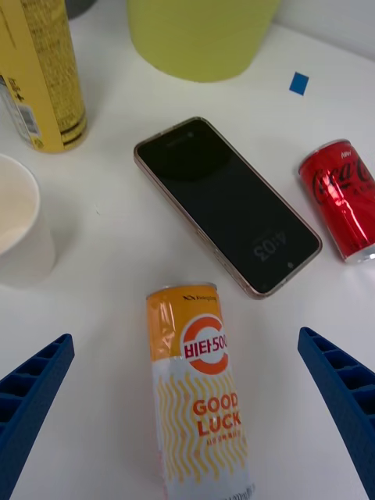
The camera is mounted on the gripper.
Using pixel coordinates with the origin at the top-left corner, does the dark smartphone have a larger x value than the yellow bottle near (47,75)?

Yes

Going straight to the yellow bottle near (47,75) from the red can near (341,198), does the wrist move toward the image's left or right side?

Left

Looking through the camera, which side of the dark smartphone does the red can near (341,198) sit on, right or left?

Right

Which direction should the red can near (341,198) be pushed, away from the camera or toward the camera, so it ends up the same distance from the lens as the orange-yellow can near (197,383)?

Toward the camera

